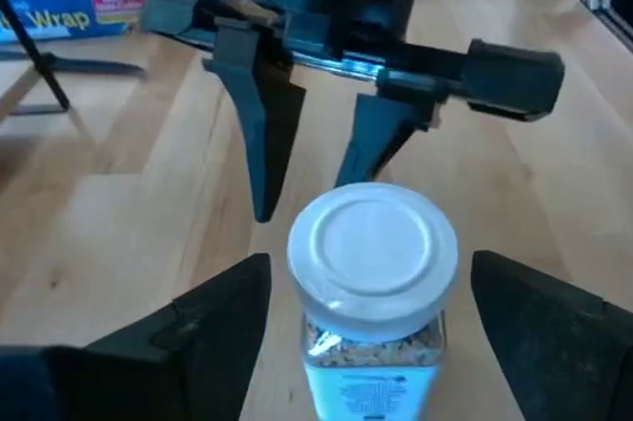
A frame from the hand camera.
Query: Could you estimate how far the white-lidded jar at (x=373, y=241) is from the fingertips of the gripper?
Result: 1.3 centimetres
